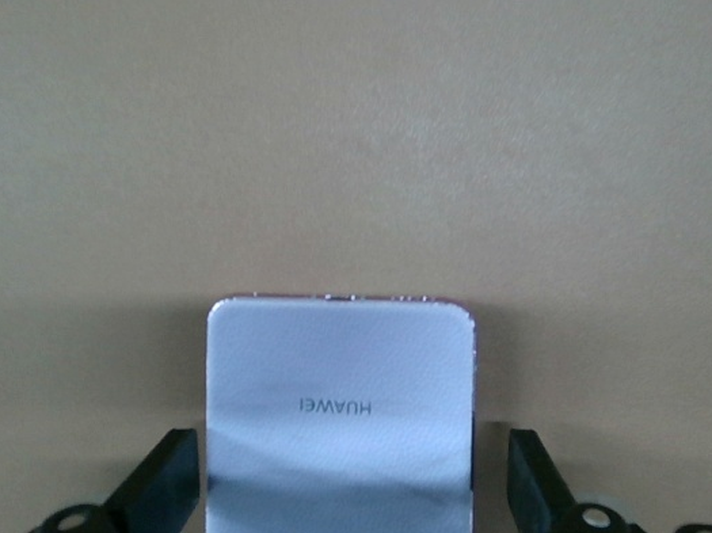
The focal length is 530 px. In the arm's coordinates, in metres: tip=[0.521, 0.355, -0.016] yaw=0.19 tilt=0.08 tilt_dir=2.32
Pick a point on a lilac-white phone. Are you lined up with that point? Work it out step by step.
Lilac-white phone: at (339, 429)
Where the gripper would land: (353, 442)
Error right in the image ≈ -0.002 m
Error up in the image ≈ 0.013 m
Image right, in the arm's axes = (cos(yaw), sin(yaw)) = (cos(0.19), sin(0.19)) = (0.982, 0.189)
Image up, in the arm's axes = (-sin(yaw), cos(yaw)) = (-0.189, 0.982)
Move = error right × image right + error up × image up = -0.002 × (0.982, 0.189) + 0.013 × (-0.189, 0.982) = (-0.004, 0.012) m
Target = tip + move = (0.521, 0.355) + (-0.004, 0.012) = (0.517, 0.367) m
Length of the move = √((-0.004)² + 0.012²) = 0.013 m
Lined up (within 0.02 m)? 0.013 < 0.02, so yes
